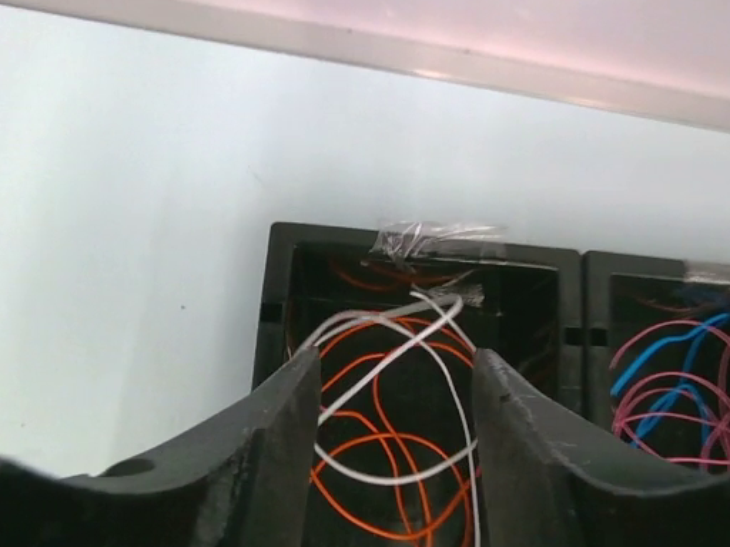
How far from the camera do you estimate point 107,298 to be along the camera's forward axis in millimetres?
281

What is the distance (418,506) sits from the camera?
251mm

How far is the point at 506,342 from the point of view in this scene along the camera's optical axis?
10.14 inches

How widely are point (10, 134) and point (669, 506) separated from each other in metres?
0.348

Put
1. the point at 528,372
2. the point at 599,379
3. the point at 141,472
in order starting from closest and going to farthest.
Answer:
the point at 141,472 < the point at 599,379 < the point at 528,372

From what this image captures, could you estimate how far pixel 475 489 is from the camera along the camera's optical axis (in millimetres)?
253

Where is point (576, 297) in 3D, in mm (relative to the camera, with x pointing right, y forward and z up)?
(81, 207, -9)

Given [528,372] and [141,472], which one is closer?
[141,472]

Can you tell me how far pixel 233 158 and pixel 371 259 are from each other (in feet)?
0.435

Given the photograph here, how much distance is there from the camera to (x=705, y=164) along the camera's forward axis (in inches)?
12.68

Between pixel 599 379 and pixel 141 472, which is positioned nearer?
pixel 141 472

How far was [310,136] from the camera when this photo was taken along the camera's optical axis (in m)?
0.313

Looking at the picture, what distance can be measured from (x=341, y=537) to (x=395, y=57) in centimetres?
26.8

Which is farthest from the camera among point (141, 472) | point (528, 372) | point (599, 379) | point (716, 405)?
point (716, 405)

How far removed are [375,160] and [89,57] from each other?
0.168 meters

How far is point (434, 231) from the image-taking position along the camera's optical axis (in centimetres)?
21.0

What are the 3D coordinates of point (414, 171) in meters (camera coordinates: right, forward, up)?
(0.027, 0.310, 0.057)

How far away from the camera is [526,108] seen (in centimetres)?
32.6

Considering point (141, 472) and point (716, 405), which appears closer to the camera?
point (141, 472)

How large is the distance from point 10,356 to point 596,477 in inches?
11.20

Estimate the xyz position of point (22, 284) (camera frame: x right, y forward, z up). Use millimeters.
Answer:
(-168, 281, -5)

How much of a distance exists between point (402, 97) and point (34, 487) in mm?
311

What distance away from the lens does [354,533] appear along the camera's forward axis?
24.7 centimetres
